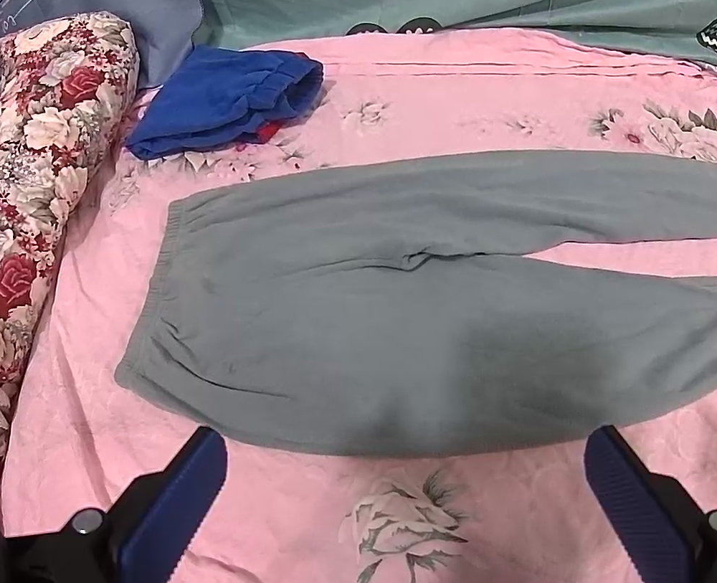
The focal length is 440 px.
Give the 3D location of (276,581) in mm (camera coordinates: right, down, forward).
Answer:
(-58, 187, 240)

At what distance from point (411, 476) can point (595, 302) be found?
19.7 centimetres

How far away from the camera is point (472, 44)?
519 mm

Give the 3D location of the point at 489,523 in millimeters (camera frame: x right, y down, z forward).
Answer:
(80, 147, 243)

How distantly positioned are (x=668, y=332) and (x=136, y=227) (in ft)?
1.745

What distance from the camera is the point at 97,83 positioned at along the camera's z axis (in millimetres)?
469

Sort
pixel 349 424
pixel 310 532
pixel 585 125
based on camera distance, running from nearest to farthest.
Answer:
pixel 310 532, pixel 349 424, pixel 585 125

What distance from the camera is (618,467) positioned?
0.083 metres

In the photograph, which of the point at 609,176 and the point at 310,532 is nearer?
the point at 310,532

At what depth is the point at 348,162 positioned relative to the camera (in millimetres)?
450

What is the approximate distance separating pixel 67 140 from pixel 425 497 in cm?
54.4

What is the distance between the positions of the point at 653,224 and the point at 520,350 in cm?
20.3

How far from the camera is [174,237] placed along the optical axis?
0.414m

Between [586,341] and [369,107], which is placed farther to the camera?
[369,107]

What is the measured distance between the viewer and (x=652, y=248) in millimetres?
341

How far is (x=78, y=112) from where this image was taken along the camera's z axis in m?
0.451

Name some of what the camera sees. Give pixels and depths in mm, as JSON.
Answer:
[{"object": "folded blue garment", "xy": [233, 99], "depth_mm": 443}, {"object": "pink floral bedsheet", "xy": [404, 566], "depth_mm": 236}]

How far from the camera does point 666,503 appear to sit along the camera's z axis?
0.063 metres
